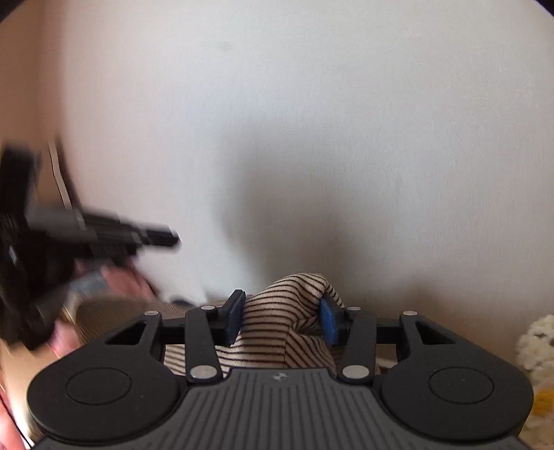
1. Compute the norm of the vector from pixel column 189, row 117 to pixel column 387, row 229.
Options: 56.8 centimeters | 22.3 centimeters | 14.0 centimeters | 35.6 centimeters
22.3 centimeters
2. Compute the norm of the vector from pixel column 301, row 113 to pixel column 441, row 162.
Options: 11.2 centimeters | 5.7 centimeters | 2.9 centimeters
11.2 centimeters
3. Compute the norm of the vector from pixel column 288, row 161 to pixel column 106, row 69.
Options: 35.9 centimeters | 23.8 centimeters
35.9 centimeters
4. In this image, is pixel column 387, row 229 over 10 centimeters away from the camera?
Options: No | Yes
Yes
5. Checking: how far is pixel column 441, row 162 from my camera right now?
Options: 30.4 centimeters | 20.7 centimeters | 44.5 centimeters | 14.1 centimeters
14.1 centimeters
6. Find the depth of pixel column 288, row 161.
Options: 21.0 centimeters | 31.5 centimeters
21.0 centimeters
